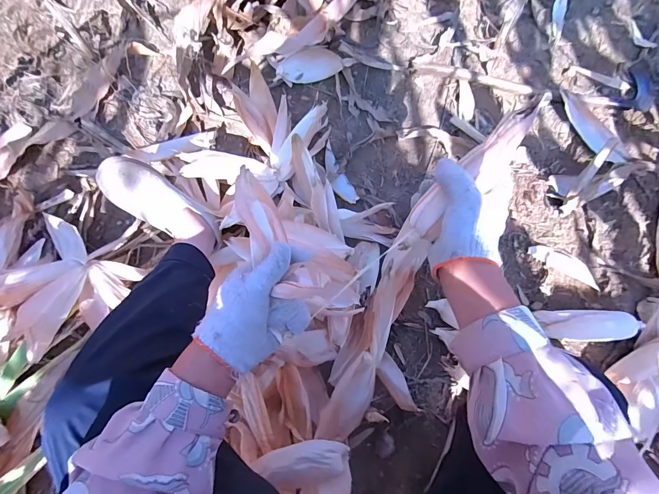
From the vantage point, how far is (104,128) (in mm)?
864

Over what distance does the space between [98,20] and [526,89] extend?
1191 mm

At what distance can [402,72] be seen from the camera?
0.93 meters

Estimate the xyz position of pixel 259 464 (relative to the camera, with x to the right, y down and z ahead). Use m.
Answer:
(-0.109, 0.339, 0.546)

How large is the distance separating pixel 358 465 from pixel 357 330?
252mm

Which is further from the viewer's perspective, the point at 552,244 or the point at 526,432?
the point at 552,244

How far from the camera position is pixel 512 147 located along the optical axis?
377 mm

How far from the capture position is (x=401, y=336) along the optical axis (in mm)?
744

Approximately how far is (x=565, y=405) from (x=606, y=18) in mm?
1229

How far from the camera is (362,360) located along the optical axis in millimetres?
646

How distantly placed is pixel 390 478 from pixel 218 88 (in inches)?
39.65

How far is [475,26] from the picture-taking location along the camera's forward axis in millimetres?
970

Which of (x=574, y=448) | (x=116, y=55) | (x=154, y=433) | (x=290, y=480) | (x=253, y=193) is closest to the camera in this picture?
(x=574, y=448)

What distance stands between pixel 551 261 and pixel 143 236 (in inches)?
36.06

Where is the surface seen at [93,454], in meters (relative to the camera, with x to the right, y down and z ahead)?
(-0.196, 0.172, 0.291)

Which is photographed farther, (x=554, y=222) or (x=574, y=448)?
(x=554, y=222)

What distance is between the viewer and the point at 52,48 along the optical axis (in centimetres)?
96.1

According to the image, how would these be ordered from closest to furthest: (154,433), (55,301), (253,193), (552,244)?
1. (154,433)
2. (253,193)
3. (55,301)
4. (552,244)

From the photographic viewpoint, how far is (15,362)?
638 mm

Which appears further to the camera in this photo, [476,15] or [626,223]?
[476,15]

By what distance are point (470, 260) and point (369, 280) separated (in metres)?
0.39

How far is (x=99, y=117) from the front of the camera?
88.2cm

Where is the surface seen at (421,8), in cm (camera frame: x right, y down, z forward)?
(25.8, -66.9, 98.4)
